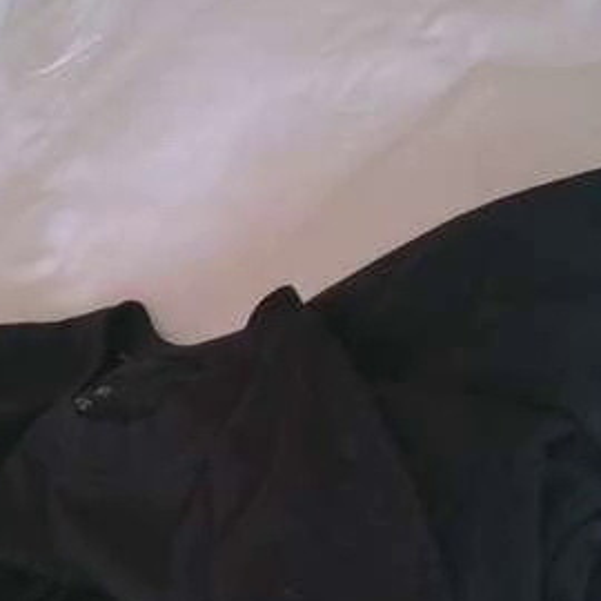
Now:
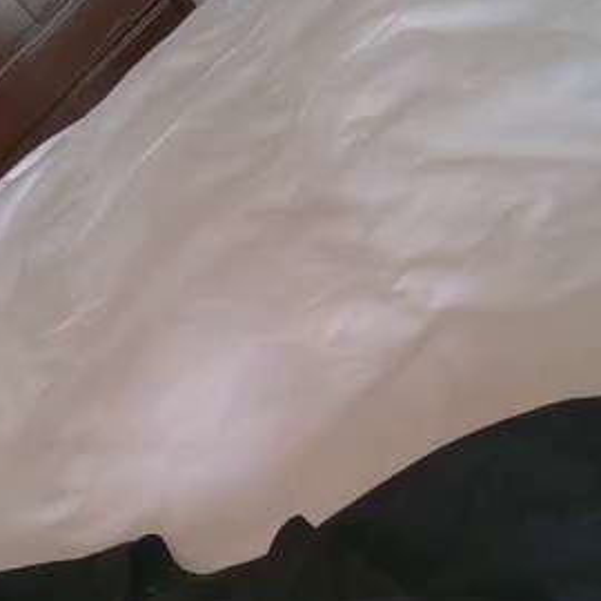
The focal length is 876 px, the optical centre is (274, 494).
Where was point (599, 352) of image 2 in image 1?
out of view
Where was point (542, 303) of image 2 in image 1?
[596, 57]
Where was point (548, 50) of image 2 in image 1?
out of view
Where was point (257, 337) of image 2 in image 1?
[265, 85]
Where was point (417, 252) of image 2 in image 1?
out of view
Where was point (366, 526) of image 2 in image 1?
[363, 302]
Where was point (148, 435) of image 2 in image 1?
[137, 192]
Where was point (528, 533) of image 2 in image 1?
[543, 319]
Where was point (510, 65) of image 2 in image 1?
out of view
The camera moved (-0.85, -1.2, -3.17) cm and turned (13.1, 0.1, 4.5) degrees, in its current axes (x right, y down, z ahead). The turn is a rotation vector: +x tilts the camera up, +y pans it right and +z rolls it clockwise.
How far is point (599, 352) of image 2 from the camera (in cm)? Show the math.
Match in image 1: out of view, so can't triangulate
Depth by eye ≈ 37.7 cm
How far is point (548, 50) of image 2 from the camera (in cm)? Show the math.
Match in image 1: out of view, so can't triangulate
Depth by eye ≈ 55.1 cm
